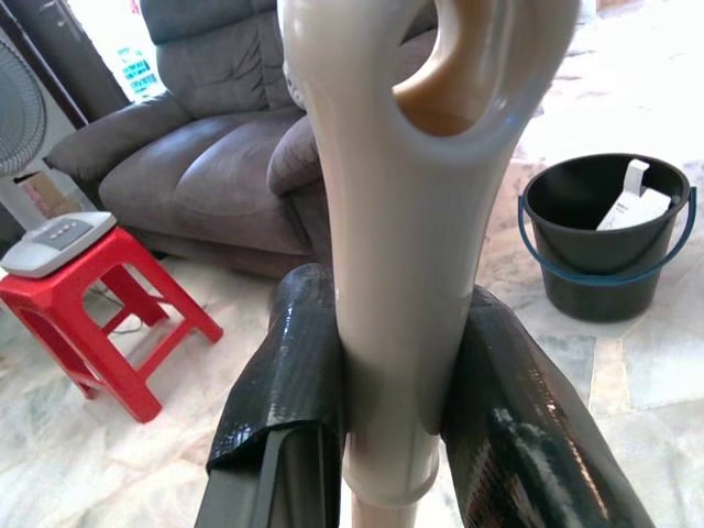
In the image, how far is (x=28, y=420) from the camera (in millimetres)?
1227

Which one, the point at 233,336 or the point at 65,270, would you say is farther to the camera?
the point at 233,336

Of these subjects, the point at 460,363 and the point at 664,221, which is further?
the point at 664,221

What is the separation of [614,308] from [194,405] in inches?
37.75

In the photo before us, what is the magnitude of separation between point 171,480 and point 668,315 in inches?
42.13

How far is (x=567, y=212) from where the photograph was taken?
0.958 m

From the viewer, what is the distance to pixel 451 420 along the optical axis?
74mm

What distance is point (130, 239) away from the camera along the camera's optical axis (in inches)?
41.80

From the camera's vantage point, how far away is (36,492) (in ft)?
3.348

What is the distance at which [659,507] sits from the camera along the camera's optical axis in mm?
654

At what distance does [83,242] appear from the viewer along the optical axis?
3.313 ft

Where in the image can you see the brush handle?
[424, 219]

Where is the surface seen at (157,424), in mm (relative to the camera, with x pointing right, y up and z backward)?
(-470, -389, -1068)

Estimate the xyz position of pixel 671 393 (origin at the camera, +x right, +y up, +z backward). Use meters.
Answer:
(0.552, -0.225, -0.762)

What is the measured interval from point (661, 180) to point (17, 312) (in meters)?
1.426

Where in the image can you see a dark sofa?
(219, 165)

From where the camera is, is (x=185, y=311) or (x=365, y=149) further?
(x=185, y=311)

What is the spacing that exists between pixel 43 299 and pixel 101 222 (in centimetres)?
21.4

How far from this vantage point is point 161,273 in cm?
111.6
